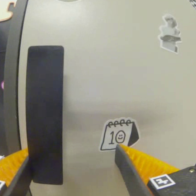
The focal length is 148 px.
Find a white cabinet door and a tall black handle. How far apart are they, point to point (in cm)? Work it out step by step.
White cabinet door: at (128, 70), depth ≈ 14.3 cm
Tall black handle: at (44, 111), depth ≈ 10.9 cm
Offset in the image plane ≈ 8.7 cm
Depth offset = 14.3 − 10.9 = 3.4 cm
Straight-line distance = √(offset in the image plane² + depth offset²) = √(8.7² + 3.4²) = 9.3 cm
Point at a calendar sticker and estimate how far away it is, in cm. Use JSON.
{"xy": [119, 134], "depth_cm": 14.4}
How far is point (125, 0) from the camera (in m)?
0.144
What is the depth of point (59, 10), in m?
0.144
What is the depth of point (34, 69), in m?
0.107
